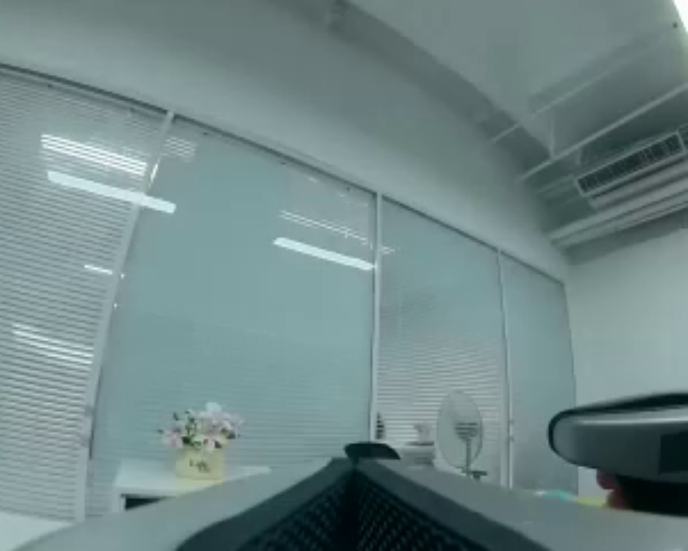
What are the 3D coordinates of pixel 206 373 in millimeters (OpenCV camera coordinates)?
(-485, 345, 1139)

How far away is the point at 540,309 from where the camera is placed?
2.495m

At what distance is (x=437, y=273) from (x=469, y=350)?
0.492 meters

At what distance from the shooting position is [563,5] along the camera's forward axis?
5.123 feet

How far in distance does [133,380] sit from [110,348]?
5.13 inches

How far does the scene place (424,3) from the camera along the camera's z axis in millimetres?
1732

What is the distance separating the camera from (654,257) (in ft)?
7.569

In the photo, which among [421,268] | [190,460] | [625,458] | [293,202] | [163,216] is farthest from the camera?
[421,268]

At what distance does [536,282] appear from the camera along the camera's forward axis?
2.564 meters

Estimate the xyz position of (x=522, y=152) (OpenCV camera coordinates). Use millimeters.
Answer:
(1583, -1115, 2809)

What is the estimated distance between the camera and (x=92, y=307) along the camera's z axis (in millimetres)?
999

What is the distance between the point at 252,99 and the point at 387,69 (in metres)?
1.189

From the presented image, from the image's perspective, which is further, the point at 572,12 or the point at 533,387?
the point at 533,387

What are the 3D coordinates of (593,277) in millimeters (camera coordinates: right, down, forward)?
(2256, -1, 2737)

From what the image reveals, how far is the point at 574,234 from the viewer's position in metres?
2.733

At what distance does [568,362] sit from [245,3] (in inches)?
138.36

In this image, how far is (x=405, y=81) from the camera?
2354 millimetres

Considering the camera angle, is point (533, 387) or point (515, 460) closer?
point (515, 460)

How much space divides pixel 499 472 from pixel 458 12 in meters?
2.769

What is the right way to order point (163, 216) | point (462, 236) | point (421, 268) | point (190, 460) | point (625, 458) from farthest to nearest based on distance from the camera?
1. point (462, 236)
2. point (421, 268)
3. point (163, 216)
4. point (190, 460)
5. point (625, 458)

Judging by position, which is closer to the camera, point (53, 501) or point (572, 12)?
point (53, 501)

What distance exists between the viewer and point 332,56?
2017mm

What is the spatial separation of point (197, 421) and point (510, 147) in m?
3.112
